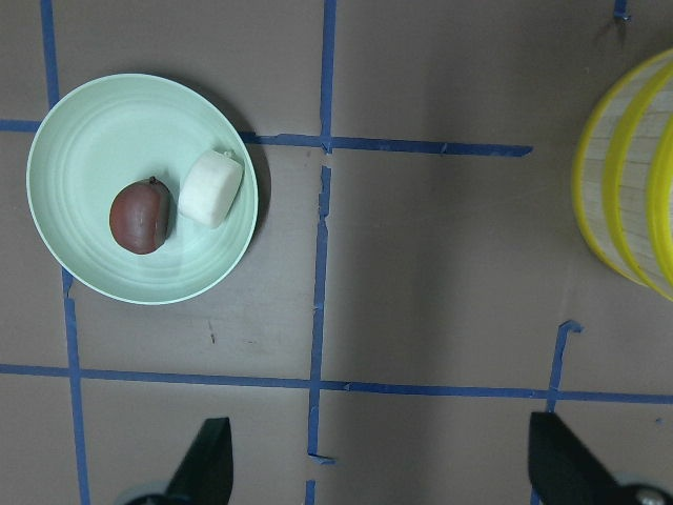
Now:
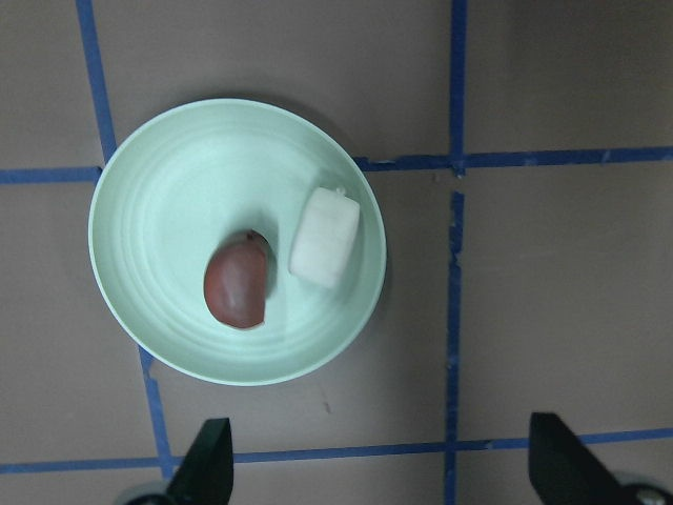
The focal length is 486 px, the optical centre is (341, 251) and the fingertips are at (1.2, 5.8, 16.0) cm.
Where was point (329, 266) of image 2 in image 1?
[206, 207]
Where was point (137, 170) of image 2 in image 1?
[70, 124]
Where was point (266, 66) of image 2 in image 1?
[179, 55]
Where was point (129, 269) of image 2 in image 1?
[59, 203]
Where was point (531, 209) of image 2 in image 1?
[385, 186]
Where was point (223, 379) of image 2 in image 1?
[124, 299]
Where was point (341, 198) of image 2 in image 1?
[225, 158]
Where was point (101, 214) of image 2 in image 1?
[38, 156]
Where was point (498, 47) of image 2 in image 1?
[358, 55]
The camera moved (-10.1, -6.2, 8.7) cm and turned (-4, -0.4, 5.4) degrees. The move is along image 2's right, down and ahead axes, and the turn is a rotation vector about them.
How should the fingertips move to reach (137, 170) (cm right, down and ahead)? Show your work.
In image 1: (70, 124)
Lens distortion: small
With the camera's turn undone = (70, 124) rotated by (4, 0.4, -5.4) degrees = (57, 114)
Shift in x = 57 - 137 = -80 px
Pixels from centre = 57 - 341 = -284 px
Depth = (focal length * move right - pixels from centre * move ahead) / shift = (486 * (-10.1) - (-284) * 8.7) / (-80) = (-4908.6 - (-2470.8)) / (-80) = -2437.8 / (-80) = 30.5 cm
Right of the camera = (x - centre x) * depth / focal length = (137 - 341) * 30.5 / 486 = -12.8 cm
Down from the camera = (y - centre y) * depth / focal length = (170 - 251) * 30.5 / 486 = -5.1 cm
Offset = (right, down, depth) - fingertips = (-12.8, -5.1, 30.5) - (1.2, 5.8, 16.0) = (-14.0, -10.9, 14.5) cm
Between the fingers? no
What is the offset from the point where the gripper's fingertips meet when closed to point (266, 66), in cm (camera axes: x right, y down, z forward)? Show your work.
In image 1: (179, 55)
Lens distortion: small
With the camera's turn undone = (179, 55) rotated by (4, 0.4, -5.4) degrees = (158, 32)
Shift in x = 158 - 266 = -108 px
Pixels from centre = 158 - 341 = -183 px
Depth = (focal length * move right - pixels from centre * move ahead) / shift = (486 * (-10.1) - (-183) * 8.7) / (-108) = (-4908.6 - (-1592.1)) / (-108) = -3316.5 / (-108) = 30.7 cm
Right of the camera = (x - centre x) * depth / focal length = (266 - 341) * 30.7 / 486 = -4.7 cm
Down from the camera = (y - centre y) * depth / focal length = (66 - 251) * 30.7 / 486 = -11.7 cm
Offset = (right, down, depth) - fingertips = (-4.7, -11.7, 30.7) - (1.2, 5.8, 16.0) = (-5.9, -17.5, 14.7) cm
Between the fingers? no
